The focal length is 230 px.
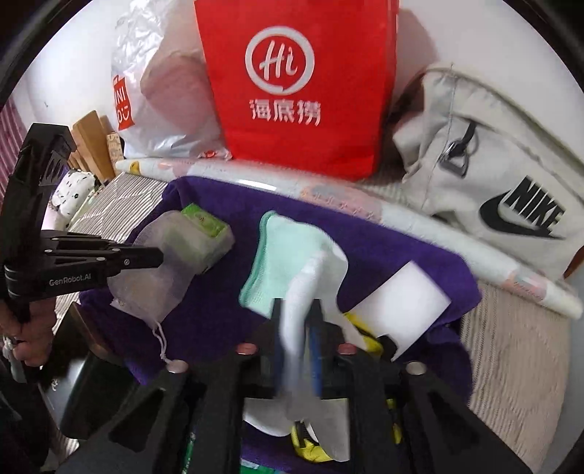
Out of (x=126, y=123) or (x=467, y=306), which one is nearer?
(x=467, y=306)

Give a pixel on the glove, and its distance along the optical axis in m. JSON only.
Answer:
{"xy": [288, 263], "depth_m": 0.140}

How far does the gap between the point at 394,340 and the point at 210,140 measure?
14.19 inches

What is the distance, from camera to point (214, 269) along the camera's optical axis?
210 mm

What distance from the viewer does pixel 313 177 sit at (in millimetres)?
247

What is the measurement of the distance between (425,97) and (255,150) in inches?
9.22

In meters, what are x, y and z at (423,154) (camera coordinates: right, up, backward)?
(0.140, 0.103, -0.203)

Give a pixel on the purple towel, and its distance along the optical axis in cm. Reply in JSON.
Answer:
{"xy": [383, 248], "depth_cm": 19.1}

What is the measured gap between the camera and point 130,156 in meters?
0.32

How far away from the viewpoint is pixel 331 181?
0.787 feet

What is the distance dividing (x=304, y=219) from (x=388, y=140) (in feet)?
0.49

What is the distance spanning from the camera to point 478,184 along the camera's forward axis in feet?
0.53

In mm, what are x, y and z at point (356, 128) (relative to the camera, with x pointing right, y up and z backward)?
(65, 132, -216)

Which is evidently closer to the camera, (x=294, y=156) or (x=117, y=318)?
(x=117, y=318)

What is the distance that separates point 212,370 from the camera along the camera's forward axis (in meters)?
0.07

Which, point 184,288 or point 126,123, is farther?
point 126,123

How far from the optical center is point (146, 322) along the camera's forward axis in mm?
171

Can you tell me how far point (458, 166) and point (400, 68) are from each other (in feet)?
0.53

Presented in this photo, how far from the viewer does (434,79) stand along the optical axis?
0.15 metres
